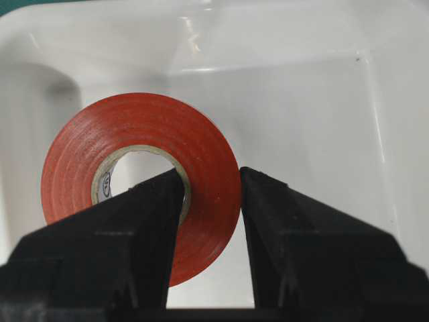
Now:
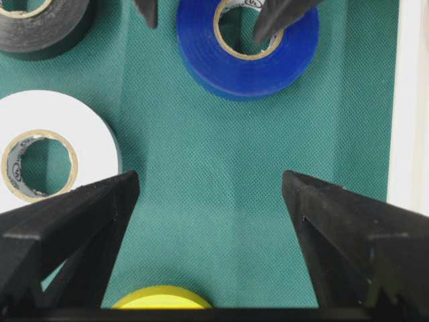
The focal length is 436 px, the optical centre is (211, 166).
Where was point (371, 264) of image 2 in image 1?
on the gripper
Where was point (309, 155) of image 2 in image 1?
out of view
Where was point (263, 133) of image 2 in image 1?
out of view
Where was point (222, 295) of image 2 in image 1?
out of view
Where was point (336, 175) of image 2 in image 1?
out of view
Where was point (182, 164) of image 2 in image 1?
out of view
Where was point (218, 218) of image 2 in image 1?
out of view
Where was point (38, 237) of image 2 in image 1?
on the gripper
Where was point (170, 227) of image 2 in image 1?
out of view
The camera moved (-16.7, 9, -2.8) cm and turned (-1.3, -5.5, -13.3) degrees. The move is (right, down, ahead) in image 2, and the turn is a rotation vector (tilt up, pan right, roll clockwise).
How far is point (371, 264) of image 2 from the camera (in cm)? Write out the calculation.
Same point in image 1: it moves with the camera, so can't triangulate
Estimated depth ≈ 8.6 cm
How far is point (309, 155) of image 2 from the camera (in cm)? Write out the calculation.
Same point in image 1: out of view, so can't triangulate
Estimated depth ≈ 24.3 cm
